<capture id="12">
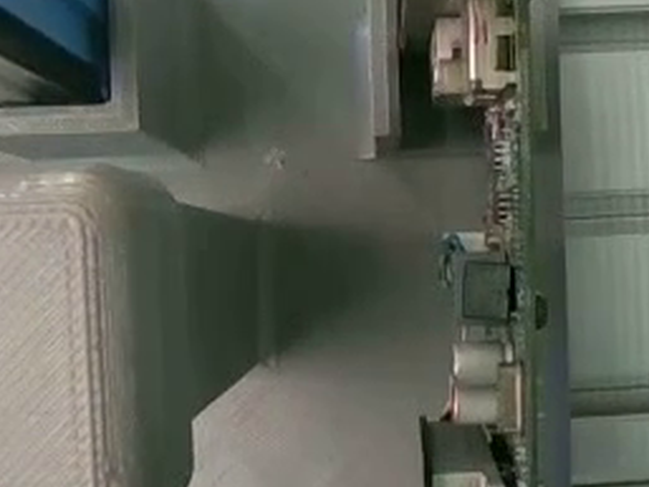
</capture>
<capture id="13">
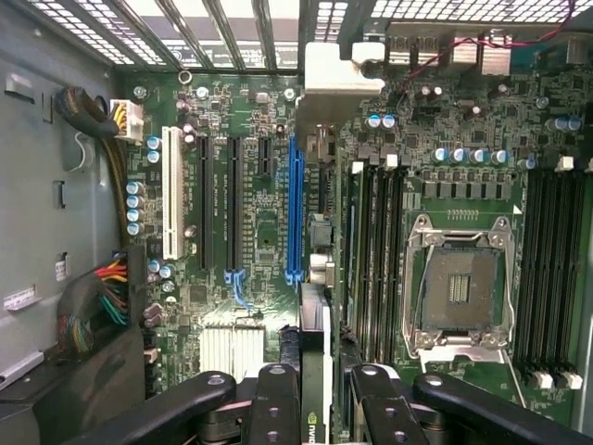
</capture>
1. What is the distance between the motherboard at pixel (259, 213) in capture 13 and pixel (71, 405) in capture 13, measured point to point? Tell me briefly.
My estimate is 14.7 cm.
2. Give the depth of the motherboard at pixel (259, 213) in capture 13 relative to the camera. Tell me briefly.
Estimated at 25.0 cm.
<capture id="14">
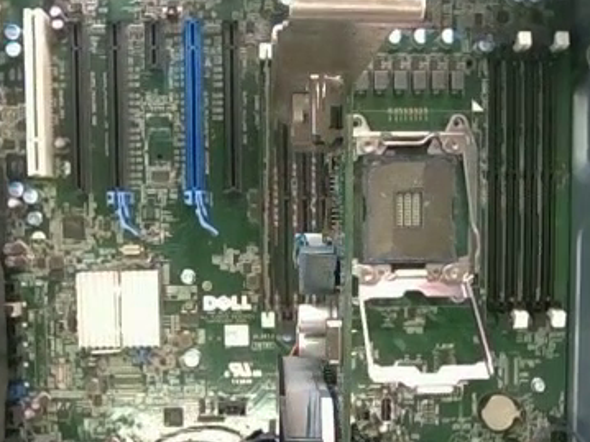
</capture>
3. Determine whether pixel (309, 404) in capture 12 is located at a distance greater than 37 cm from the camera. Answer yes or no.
no
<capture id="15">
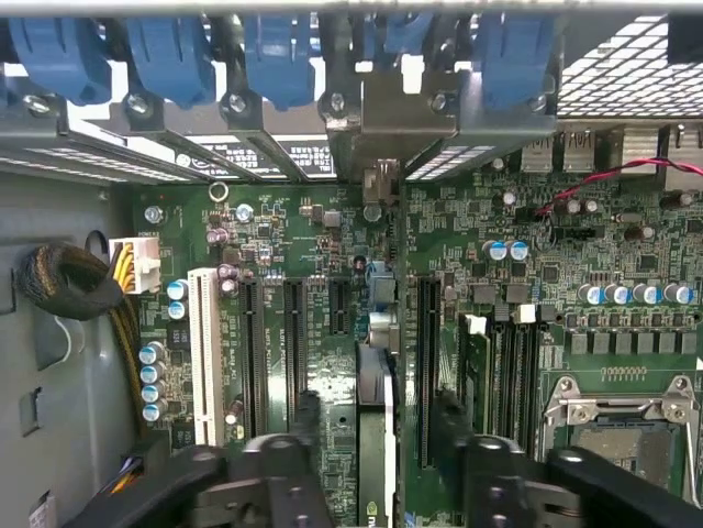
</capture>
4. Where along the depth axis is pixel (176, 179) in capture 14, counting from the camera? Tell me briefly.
Around 35.1 cm.
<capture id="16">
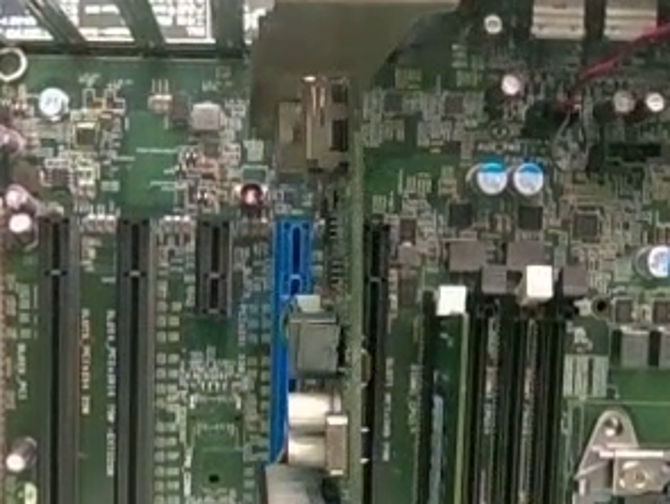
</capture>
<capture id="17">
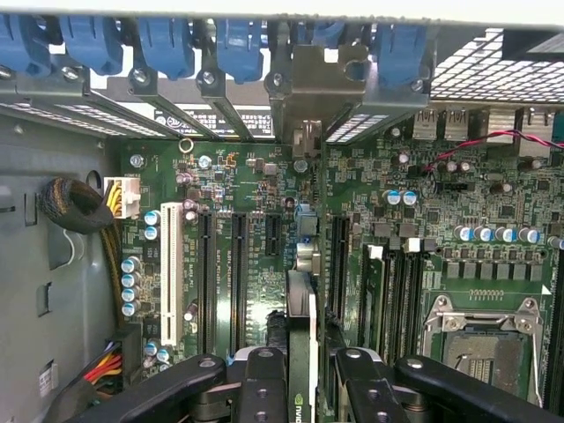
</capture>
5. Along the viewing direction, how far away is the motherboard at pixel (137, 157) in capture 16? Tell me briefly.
It's about 23.4 cm away.
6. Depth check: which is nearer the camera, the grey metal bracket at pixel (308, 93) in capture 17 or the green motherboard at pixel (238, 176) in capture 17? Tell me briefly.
The grey metal bracket is in front.
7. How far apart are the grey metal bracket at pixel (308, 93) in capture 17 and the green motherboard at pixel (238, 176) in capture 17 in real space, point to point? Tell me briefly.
Around 11.6 cm, point to point.
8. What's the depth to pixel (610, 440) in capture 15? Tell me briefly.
I'd say 20.7 cm.
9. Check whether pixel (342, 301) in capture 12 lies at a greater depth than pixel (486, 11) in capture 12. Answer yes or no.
yes
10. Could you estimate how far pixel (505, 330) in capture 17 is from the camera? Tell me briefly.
That's 21.9 cm.
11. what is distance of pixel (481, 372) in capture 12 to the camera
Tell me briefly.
Somewhere near 13.8 cm.
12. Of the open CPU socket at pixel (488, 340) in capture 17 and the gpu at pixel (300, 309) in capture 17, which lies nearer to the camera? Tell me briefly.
The gpu is the nearer one.
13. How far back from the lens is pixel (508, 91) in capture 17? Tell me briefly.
The depth is 15.5 cm.
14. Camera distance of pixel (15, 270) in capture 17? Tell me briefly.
It's 14.1 cm away.
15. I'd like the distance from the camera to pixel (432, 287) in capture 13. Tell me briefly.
Estimated at 25.4 cm.
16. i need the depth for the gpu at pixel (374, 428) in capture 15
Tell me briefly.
Somewhere near 13.3 cm.
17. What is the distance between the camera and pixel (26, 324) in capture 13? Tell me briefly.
Somewhere near 16.8 cm.
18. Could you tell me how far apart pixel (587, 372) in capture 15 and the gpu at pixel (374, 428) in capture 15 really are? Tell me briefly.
Approximately 12.8 cm.
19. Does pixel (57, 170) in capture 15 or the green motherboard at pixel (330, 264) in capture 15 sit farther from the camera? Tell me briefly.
The green motherboard at pixel (330, 264) in capture 15 is further.
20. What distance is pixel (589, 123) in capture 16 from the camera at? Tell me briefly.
The depth is 24.5 cm.
